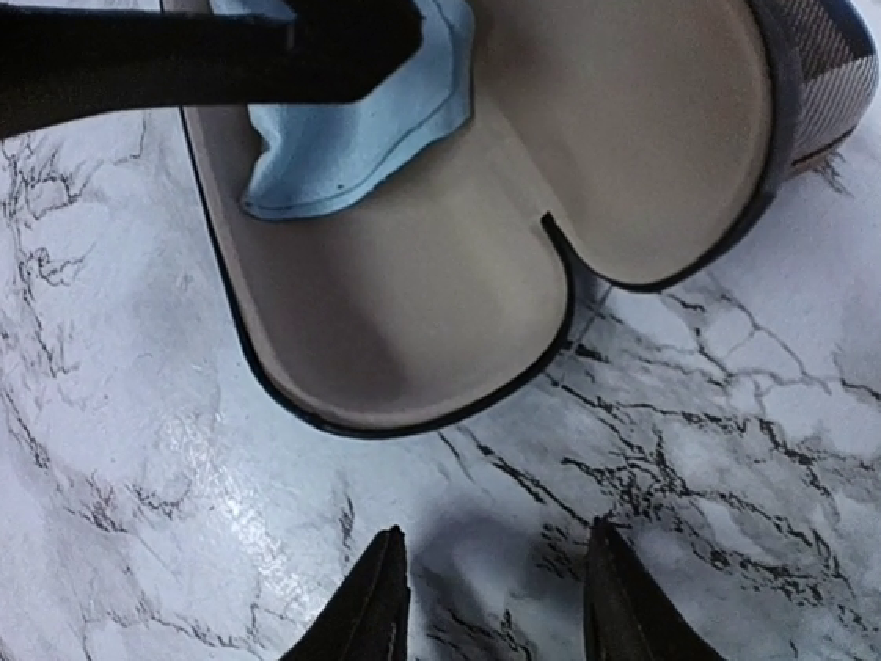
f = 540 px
1. Compared with the jaws, is the plaid case at (828, 32) on the left or the right?
right
2. Are you pointing at the blue cloth at (325, 154) closely enough that the miss is under 3 cm? Write 1 for yes and 0 for no.
0
3. How far forward must the end effector still travel before its fingertips draw level with the blue cloth at (325, 154)? A rough figure will do.
~4 cm
4. How much approach distance remains between the fingertips and the plaid case at (828, 32)? A rough figure will do.
~4 cm
